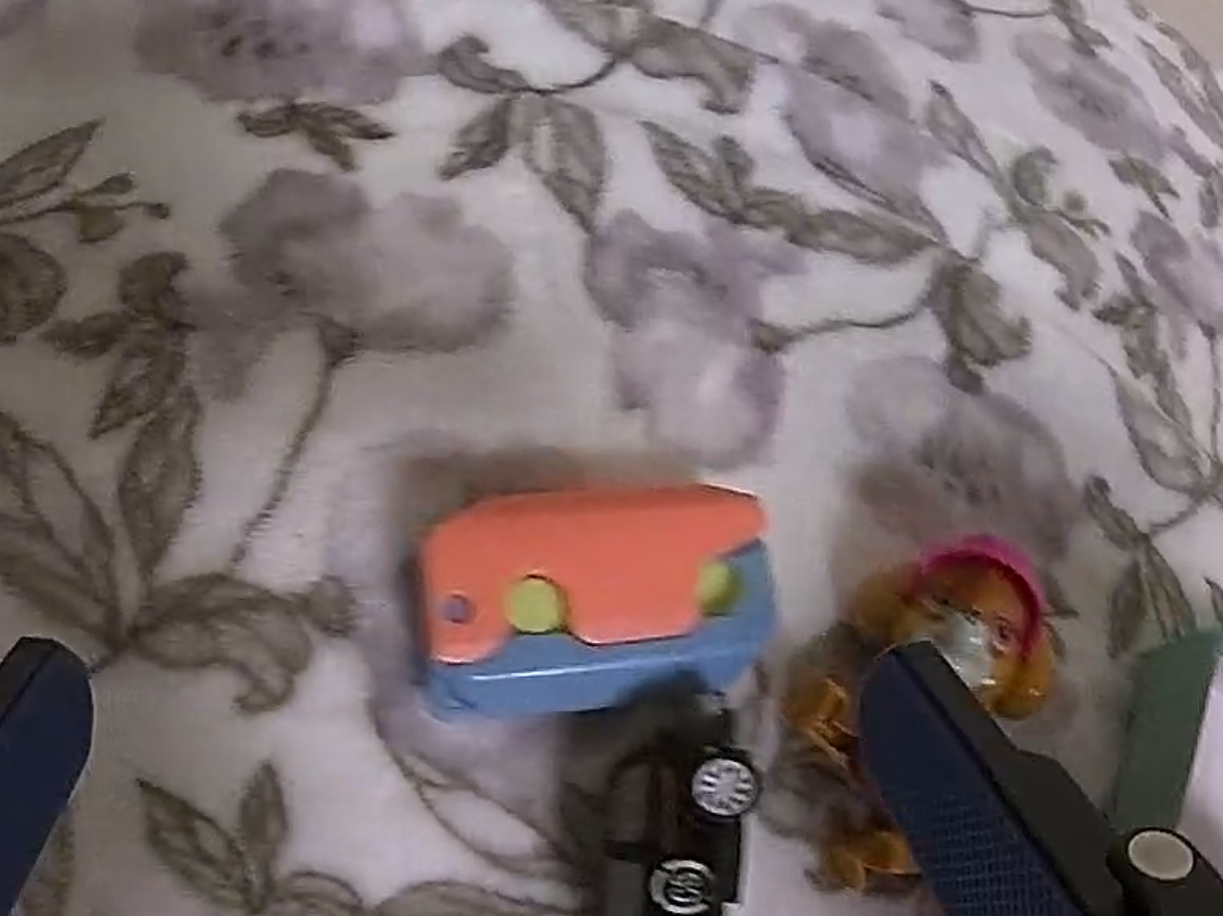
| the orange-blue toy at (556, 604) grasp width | 0.041m |
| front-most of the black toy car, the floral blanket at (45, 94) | The black toy car |
